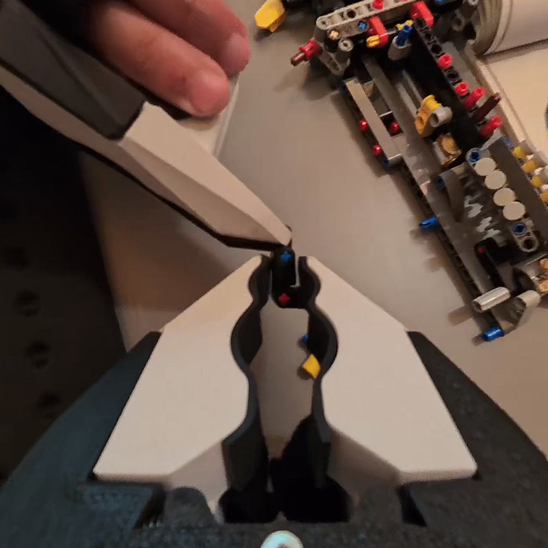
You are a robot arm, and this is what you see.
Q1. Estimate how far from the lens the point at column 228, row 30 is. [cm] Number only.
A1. 12.0

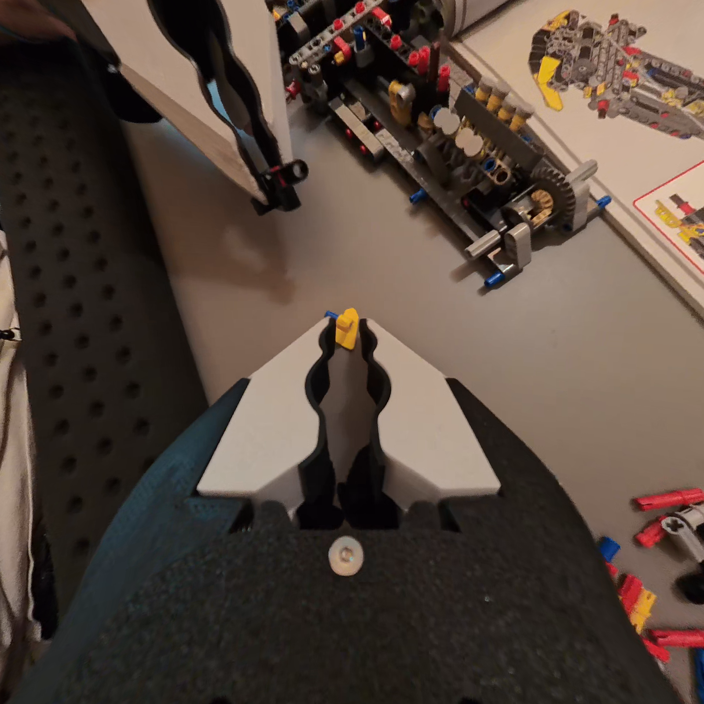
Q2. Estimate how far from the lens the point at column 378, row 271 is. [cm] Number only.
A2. 17.1

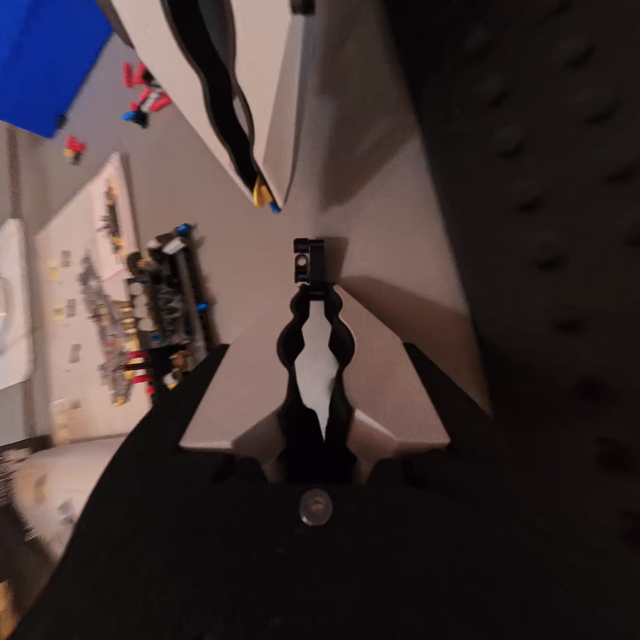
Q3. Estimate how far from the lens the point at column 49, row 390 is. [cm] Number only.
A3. 31.7

